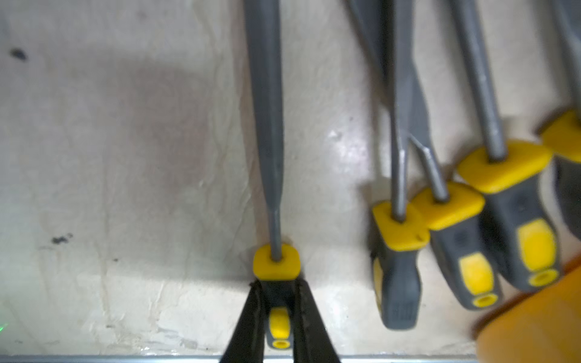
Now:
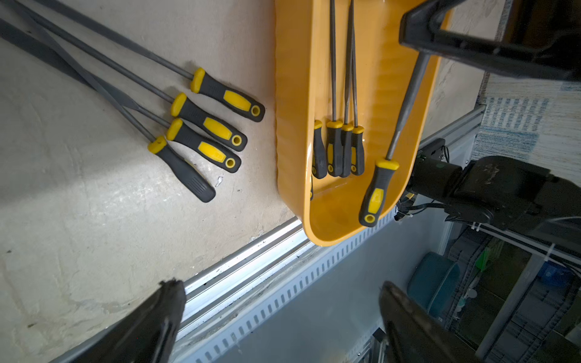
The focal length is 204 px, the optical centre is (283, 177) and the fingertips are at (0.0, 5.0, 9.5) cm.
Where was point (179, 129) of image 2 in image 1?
[466, 218]
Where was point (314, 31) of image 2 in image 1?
out of view
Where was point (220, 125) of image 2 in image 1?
[549, 243]
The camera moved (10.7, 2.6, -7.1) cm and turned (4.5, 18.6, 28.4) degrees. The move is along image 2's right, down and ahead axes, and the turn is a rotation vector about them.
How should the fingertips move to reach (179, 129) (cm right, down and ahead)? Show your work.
In image 1: (466, 218)
Lens distortion: small
Corrected for the turn = (466, 218) rotated by (-4.5, -18.6, -28.4) degrees = (374, 164)
Disparity in x = 374 − 179 = 195 px
Pixels from centre = 374 − 283 = 91 px
Depth = (focal length × move right − pixels from centre × move ahead) ÷ disparity = (204 × 10.7 − 91 × (-7.1)) ÷ 195 = (2182.8 − (-646.1)) ÷ 195 = 2828.9 ÷ 195 = 14.5 cm
Right of the camera ≈ -7.4 cm
Down from the camera ≈ -3.2 cm
From the fingertips = (right, down, depth) − fingertips = (-7.4, -3.2, 14.5) − (0.0, 5.0, 9.5) = (-7.4, -8.2, 5.0) cm
Between the fingers? no
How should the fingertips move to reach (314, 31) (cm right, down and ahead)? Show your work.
In image 1: out of view, so can't triangulate
Estimated depth ≈ 12.1 cm
Right of the camera ≈ 1.9 cm
Down from the camera ≈ -8.1 cm
From the fingertips = (right, down, depth) − fingertips = (1.9, -8.1, 12.1) − (0.0, 5.0, 9.5) = (1.9, -13.1, 2.6) cm
Between the fingers? no
